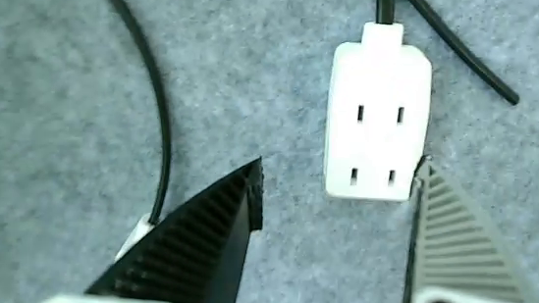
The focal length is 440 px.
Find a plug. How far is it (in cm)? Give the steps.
Pixel: (379, 95)
Edges: (372, 198), (384, 25)
Size in the image = sqrt((384 - 372)^2 + (198 - 25)^2) = 173 px
Physical size: about 5.2 cm
Distance from the camera = focal length * physical size / size in the image = 440 * 5.2 / 173 = 13.2 cm
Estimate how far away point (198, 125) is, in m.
0.160
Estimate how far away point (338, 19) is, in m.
0.142
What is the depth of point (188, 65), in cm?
15.0
